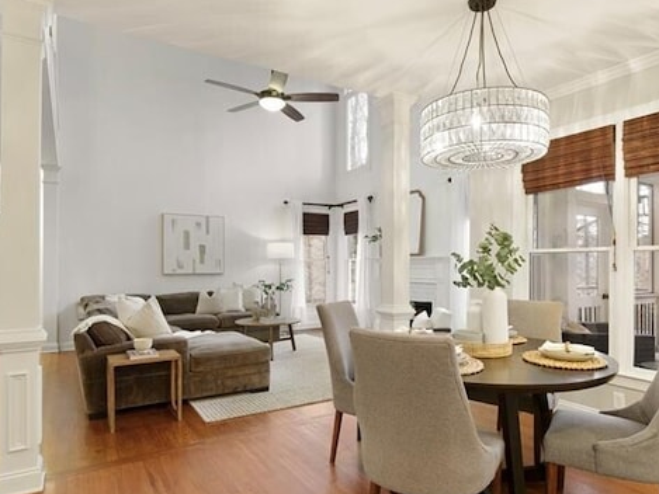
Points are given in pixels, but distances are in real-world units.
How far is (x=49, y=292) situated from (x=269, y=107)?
13.5 feet

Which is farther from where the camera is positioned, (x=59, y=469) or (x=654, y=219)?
(x=654, y=219)

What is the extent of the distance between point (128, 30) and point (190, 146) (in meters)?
4.86

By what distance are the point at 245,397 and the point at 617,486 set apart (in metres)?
2.93

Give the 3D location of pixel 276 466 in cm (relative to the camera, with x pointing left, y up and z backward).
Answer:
(33, -136, -274)

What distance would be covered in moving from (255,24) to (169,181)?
5.07m

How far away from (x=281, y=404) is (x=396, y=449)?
2.35 m

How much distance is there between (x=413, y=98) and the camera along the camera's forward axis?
4.04m

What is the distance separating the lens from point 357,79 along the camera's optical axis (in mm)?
3682

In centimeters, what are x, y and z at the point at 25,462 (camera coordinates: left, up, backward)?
(164, -117, -241)

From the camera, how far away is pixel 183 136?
7622mm

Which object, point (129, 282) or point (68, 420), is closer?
point (68, 420)

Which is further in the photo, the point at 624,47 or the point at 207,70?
the point at 207,70

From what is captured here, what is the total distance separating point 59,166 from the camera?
647 centimetres

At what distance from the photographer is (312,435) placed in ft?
10.6

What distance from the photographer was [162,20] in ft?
9.19

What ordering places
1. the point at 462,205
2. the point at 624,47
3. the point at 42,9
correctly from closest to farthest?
the point at 42,9
the point at 624,47
the point at 462,205

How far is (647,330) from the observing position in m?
3.32

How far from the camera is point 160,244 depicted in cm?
731

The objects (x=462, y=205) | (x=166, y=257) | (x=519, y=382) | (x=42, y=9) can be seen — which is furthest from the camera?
(x=166, y=257)

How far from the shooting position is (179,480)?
2.56m

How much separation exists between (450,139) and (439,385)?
4.83 feet

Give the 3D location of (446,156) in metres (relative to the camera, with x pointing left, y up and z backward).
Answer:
(-0.71, 0.55, -2.75)
